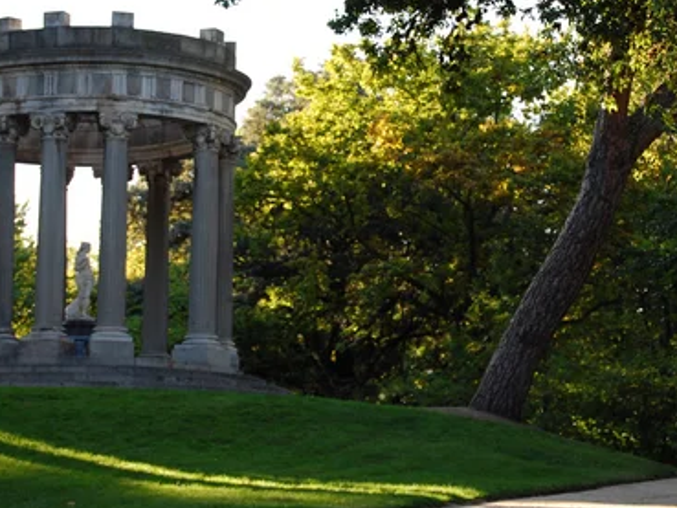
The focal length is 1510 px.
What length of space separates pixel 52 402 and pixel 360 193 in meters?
17.3

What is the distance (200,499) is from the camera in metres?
19.1

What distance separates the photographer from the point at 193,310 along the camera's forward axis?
1454 inches

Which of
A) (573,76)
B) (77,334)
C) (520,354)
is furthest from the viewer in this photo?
(77,334)

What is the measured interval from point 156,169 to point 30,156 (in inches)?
154

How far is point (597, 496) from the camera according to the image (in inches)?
910

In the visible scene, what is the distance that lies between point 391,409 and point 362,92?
22.4m

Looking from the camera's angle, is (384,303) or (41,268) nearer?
(41,268)

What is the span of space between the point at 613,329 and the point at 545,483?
18533 millimetres

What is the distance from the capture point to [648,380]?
3959 centimetres

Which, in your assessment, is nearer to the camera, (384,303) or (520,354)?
(520,354)

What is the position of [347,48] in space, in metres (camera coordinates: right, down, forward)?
(0.29, -6.40, 47.05)

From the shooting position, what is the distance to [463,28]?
728 inches

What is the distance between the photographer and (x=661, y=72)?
19.7 meters

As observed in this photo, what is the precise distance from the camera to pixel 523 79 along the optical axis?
42390 millimetres

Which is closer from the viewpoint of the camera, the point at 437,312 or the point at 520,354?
the point at 520,354

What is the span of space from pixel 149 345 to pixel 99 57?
8.33 m

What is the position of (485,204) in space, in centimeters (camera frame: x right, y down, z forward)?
(422, -142, 4337)

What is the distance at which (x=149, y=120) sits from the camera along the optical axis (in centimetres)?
3659

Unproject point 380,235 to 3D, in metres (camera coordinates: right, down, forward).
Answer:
(1.27, -0.55, 45.60)

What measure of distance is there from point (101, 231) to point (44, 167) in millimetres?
2011

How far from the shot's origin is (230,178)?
1502 inches

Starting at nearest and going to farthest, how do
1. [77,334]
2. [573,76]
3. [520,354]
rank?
[573,76] < [520,354] < [77,334]
